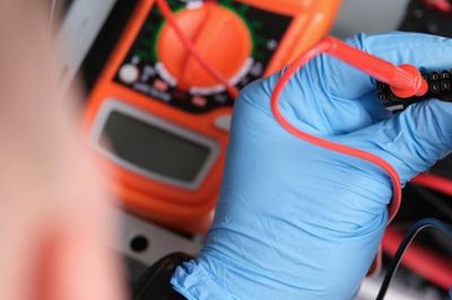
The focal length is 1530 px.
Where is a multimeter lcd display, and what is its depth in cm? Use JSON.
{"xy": [151, 157], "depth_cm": 81.1}
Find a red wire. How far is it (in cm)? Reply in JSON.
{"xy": [324, 141], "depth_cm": 72.9}
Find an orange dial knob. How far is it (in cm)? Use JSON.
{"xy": [208, 43], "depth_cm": 82.0}
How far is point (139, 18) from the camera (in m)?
0.831
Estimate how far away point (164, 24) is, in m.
0.828
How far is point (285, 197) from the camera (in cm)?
73.2
